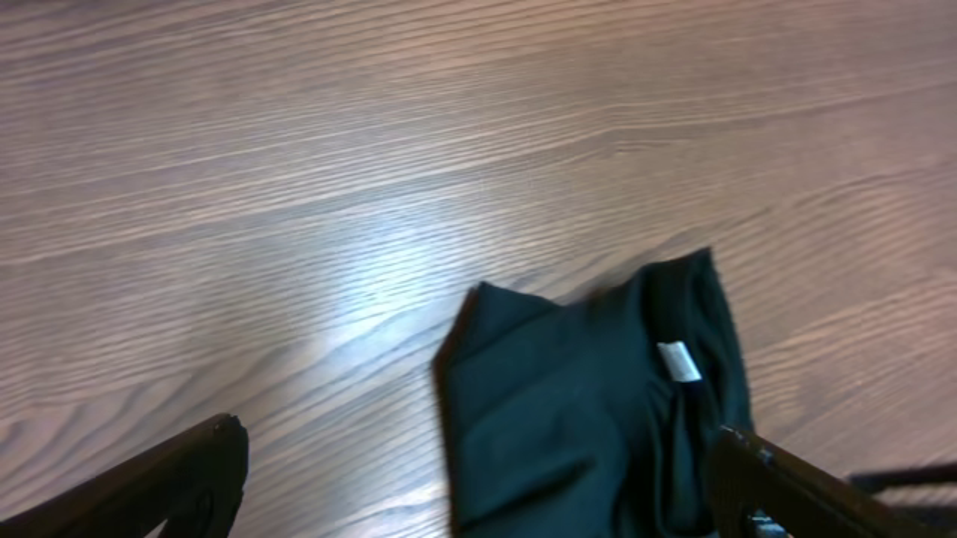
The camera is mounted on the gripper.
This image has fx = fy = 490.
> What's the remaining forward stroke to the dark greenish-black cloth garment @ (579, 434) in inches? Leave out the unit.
7.4
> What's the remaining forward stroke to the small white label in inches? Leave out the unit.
7.8
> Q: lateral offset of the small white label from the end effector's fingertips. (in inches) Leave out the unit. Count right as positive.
+5.3
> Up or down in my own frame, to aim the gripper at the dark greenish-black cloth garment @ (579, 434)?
down
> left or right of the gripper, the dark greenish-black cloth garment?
right
